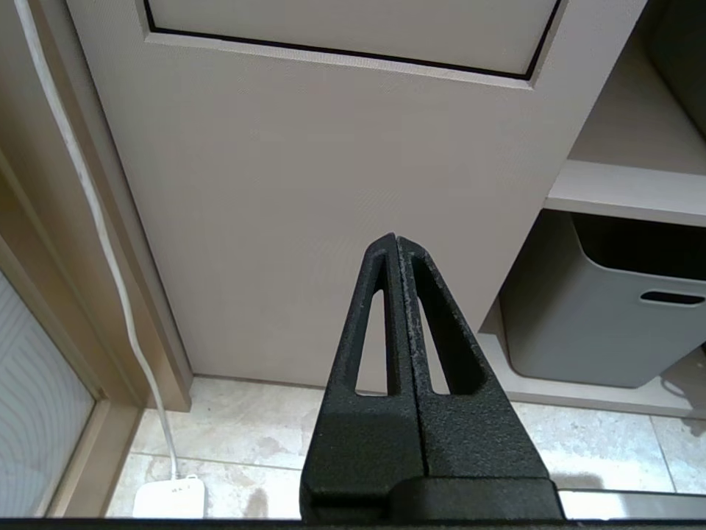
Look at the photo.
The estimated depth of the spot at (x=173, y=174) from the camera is 47.9 cm.
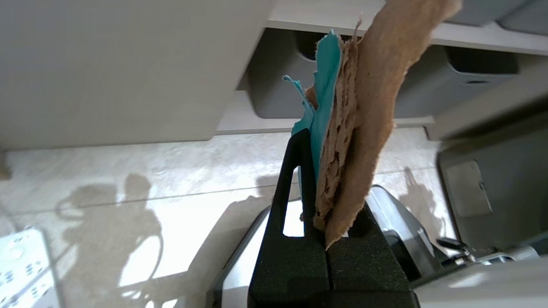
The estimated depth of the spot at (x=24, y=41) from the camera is 37.2 cm.
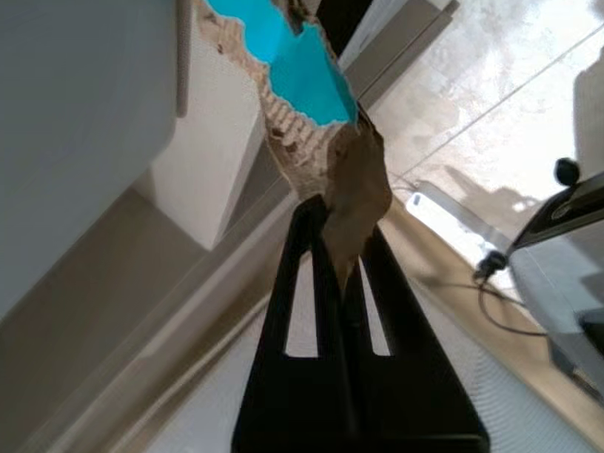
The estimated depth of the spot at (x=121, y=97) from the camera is 15.7 cm.
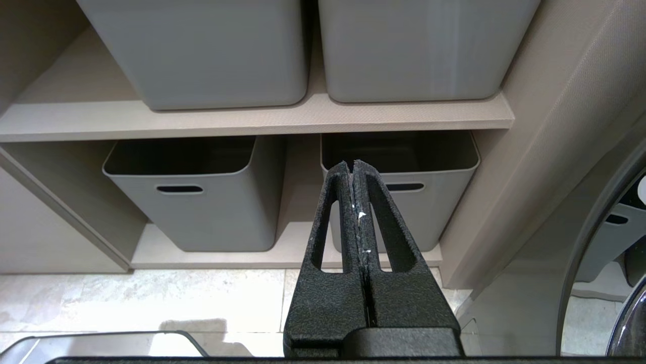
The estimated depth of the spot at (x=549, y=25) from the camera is 33.1 cm.
